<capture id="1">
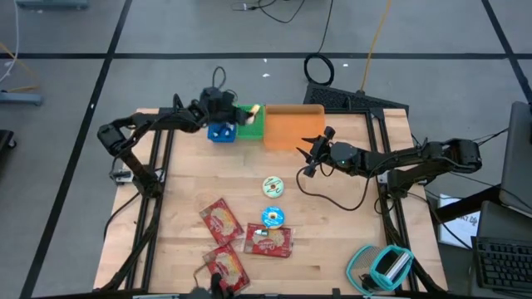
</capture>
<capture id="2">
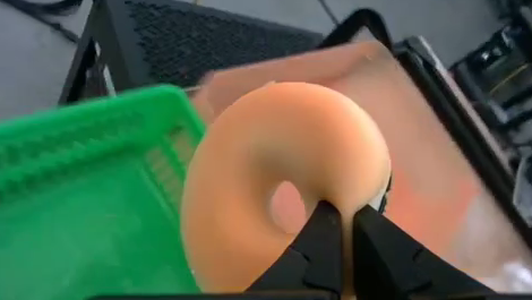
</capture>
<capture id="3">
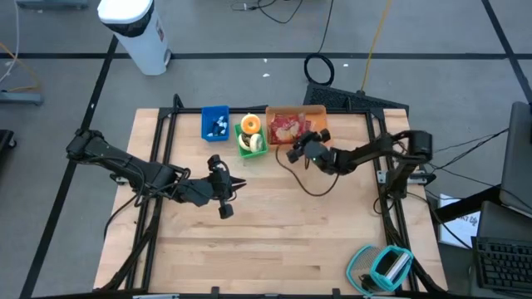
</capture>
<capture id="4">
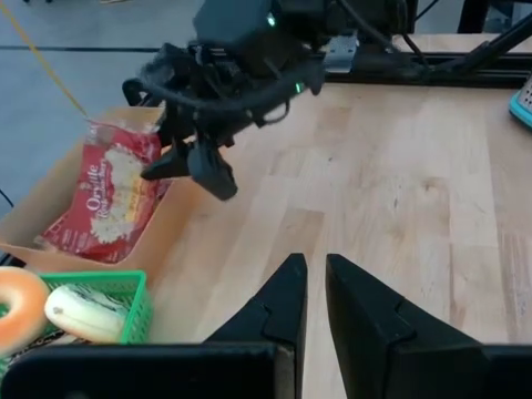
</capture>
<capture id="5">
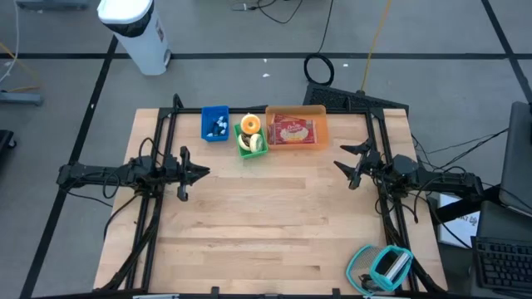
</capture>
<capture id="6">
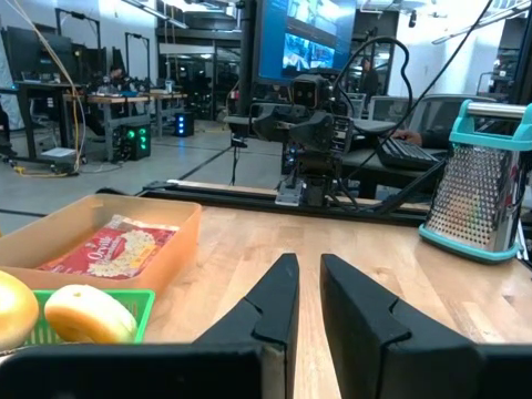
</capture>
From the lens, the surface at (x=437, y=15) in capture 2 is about 367.1 cm away.
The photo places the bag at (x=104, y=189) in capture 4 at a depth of 41.5 cm.
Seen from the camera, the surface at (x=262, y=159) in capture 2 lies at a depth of 12.1 cm.
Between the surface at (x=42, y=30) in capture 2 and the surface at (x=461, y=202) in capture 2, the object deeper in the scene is the surface at (x=42, y=30) in capture 2.
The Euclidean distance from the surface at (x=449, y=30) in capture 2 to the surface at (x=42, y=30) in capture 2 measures 368.2 cm.
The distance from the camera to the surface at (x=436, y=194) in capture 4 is 41.7 cm.
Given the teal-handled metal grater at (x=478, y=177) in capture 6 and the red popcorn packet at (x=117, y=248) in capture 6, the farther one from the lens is the teal-handled metal grater.
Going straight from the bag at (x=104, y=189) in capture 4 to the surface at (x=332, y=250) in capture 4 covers 26.5 cm.
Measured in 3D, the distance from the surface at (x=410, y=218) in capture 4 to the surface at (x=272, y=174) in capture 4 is 18.4 cm.
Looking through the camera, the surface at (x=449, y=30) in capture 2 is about 364.5 cm away.
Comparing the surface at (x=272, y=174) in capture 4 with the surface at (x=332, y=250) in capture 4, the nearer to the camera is the surface at (x=332, y=250) in capture 4.
